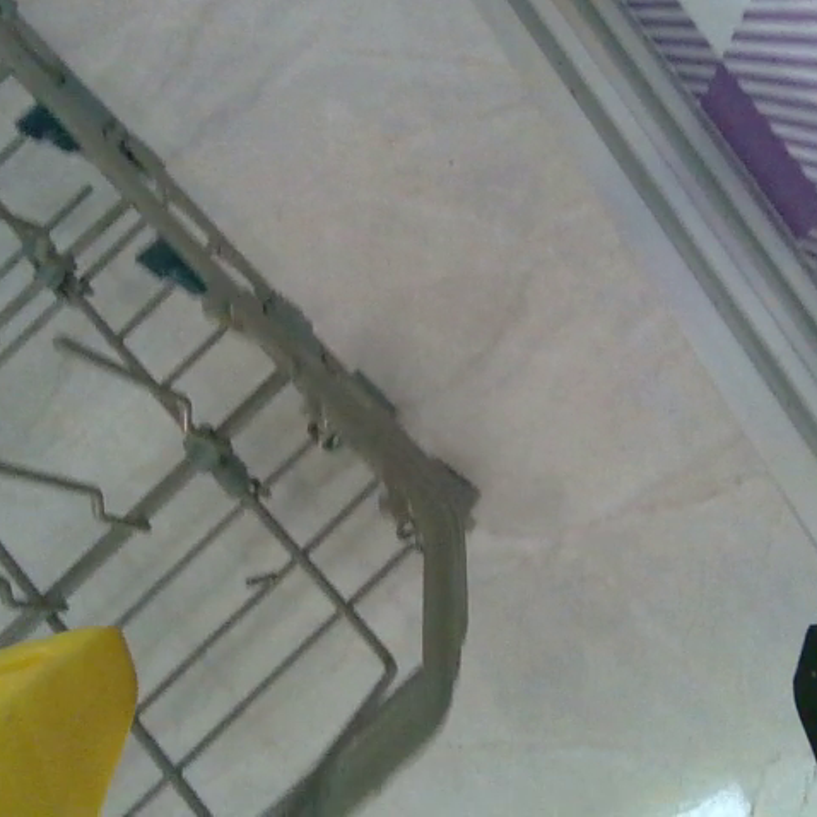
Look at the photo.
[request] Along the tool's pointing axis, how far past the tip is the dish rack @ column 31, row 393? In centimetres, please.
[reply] 21.0 cm in the pointing direction.
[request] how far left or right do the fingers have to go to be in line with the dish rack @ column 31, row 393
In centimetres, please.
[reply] For the dish rack @ column 31, row 393: 19.8 cm left.
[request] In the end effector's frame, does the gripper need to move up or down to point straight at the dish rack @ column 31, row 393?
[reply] The gripper should go down.
